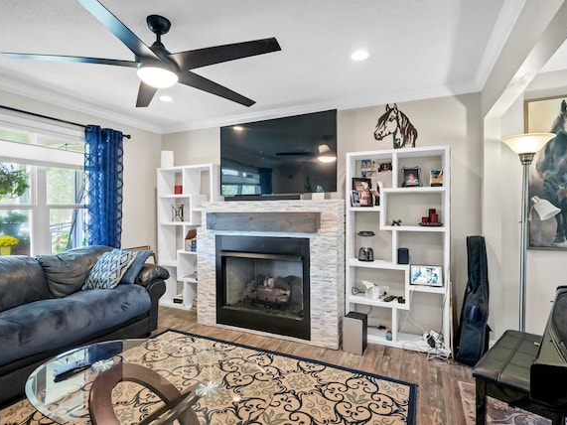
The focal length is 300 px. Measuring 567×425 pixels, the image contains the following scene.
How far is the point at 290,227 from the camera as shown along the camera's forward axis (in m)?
3.04

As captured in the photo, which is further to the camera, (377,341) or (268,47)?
(377,341)

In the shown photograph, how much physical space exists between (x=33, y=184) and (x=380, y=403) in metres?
3.86

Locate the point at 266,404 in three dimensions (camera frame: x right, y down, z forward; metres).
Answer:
(-0.09, 1.03, 1.61)

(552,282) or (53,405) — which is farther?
(552,282)

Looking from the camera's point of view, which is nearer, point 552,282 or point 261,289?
point 552,282

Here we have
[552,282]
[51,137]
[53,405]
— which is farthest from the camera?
[51,137]

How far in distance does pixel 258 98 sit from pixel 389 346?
2895 mm

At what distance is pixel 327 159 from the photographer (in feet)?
10.3

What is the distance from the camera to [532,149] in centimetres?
231

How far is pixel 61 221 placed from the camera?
11.3ft

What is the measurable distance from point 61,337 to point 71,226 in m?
1.67

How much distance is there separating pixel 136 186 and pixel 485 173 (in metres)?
4.11

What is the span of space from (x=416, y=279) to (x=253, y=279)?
1744 millimetres

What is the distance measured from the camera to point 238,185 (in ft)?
11.9

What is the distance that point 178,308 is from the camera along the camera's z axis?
4092mm

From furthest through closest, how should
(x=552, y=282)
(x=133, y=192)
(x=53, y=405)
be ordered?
(x=133, y=192)
(x=552, y=282)
(x=53, y=405)

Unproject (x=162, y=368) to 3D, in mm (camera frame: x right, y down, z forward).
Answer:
(-765, 986, 1888)

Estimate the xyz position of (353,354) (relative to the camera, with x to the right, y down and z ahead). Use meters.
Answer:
(0.64, 1.31, 2.78)

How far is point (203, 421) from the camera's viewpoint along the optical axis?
1435mm

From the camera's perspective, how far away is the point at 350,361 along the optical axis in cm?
263

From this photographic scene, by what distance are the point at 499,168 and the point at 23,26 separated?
3824 millimetres

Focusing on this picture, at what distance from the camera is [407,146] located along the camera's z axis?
123 inches
